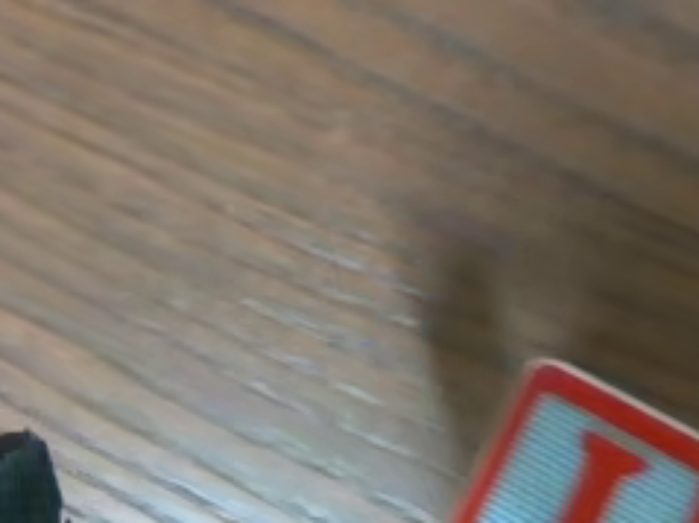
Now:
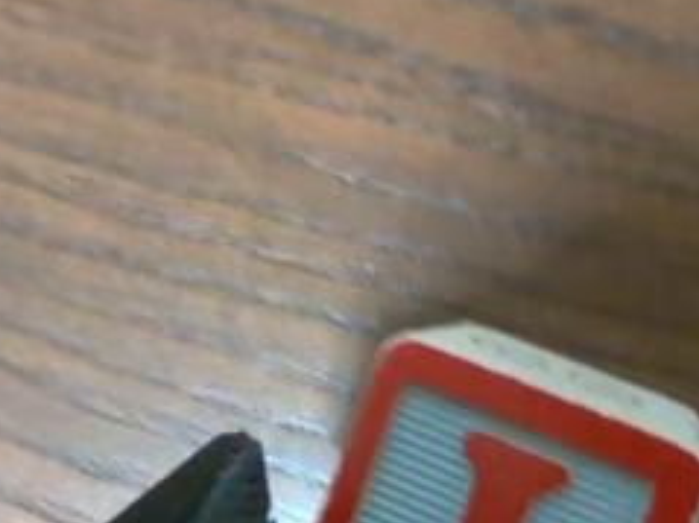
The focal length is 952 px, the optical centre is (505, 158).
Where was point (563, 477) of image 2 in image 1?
[641, 466]
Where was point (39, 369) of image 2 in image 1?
[216, 355]
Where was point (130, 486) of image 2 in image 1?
[281, 454]
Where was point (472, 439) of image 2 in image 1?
[584, 435]
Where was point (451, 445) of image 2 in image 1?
[569, 438]
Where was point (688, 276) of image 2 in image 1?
out of view
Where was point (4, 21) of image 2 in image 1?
[216, 84]
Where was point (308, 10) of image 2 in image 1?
[457, 110]
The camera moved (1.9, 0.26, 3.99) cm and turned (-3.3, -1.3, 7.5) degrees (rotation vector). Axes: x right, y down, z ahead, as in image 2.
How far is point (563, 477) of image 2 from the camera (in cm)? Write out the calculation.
Same point in image 1: (641, 466)
Lens distortion: small
With the camera's turn undone = (641, 466) rotated by (3.3, 1.3, -7.5) degrees = (696, 386)
Disparity in x = 696 − 563 = 133 px
Pixels from centre = 696 − 505 = 191 px
Depth = (focal length × move right − pixels from centre × move ahead) ÷ disparity = (952 × 1.9 − 191 × 3.99) ÷ 133 = (1808.8 − 762.09) ÷ 133 = 1046.71 ÷ 133 = 7.9 cm
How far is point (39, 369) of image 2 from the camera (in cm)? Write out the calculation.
Same point in image 1: (216, 355)
Lens distortion: small
With the camera's turn undone = (216, 355) rotated by (3.3, 1.3, -7.5) degrees = (267, 331)
Disparity in x = 267 − 39 = 228 px
Pixels from centre = 267 − 505 = -238 px
Depth = (focal length × move right − pixels from centre × move ahead) ÷ disparity = (952 × 1.9 − (-238) × 3.99) ÷ 228 = (1808.8 − (-949.62)) ÷ 228 = 2758.42 ÷ 228 = 12.1 cm
